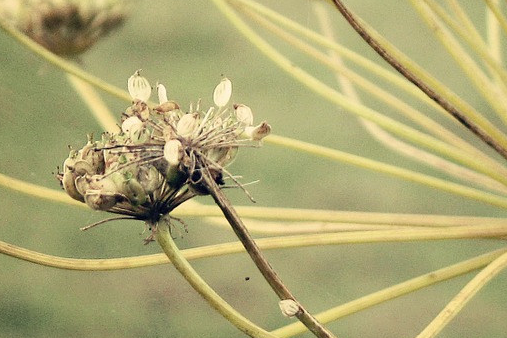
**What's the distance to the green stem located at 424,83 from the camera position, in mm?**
220 mm

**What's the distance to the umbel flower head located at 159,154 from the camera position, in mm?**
196 mm

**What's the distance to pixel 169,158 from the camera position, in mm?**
192 mm

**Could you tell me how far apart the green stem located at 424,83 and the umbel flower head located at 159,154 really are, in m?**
0.044 m

